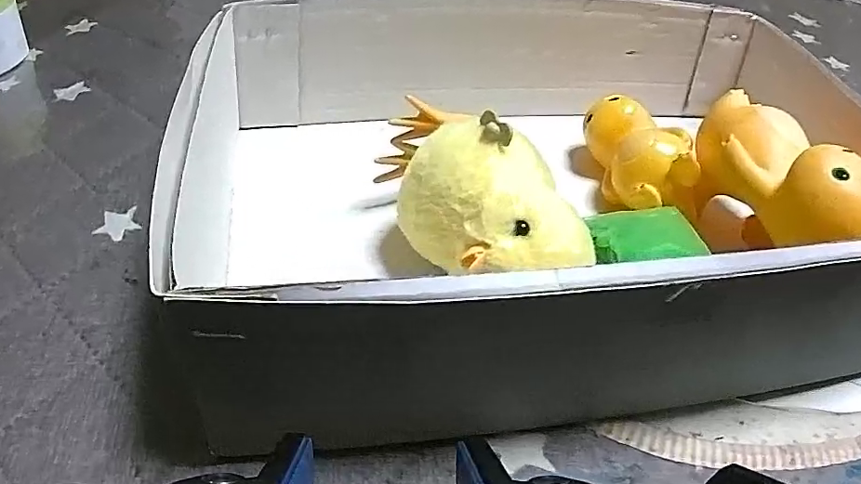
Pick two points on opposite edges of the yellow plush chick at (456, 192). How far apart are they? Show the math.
Real span ≈ 5.4 cm
Edge pixels: (397, 196), (555, 187)
Span in pixels = √((555 − 397)² + (196 − 187)²) = 158 px
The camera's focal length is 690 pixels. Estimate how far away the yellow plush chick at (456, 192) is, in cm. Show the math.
Depth = focal length × real span ÷ span in pixels = 690 × 5.4 ÷ 158 = 23.6 cm
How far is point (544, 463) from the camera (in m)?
0.20
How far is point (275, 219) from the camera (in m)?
0.28
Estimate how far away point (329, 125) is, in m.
0.33
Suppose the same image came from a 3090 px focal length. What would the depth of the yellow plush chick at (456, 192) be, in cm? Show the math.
Depth = focal length × real span ÷ span in pixels = 3090 × 5.4 ÷ 158 = 105.6 cm
